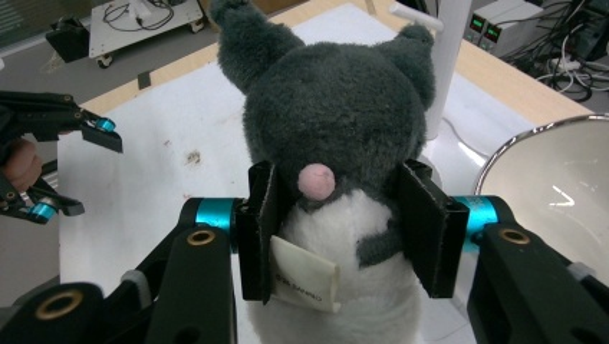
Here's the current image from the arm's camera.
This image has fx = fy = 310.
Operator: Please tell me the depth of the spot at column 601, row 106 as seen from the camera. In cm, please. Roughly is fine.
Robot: 109 centimeters
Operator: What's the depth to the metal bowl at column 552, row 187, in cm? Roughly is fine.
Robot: 24 centimeters
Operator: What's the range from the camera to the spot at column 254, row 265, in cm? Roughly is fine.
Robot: 7 centimeters
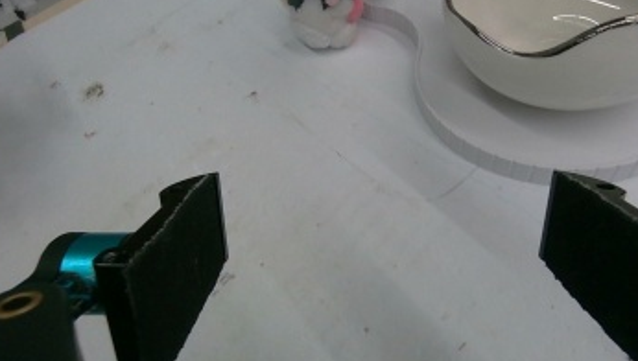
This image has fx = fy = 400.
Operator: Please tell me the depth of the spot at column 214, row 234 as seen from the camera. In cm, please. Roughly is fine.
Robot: 10 centimeters
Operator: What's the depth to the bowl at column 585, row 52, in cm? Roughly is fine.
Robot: 16 centimeters
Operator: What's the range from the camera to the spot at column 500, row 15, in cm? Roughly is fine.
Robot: 25 centimeters
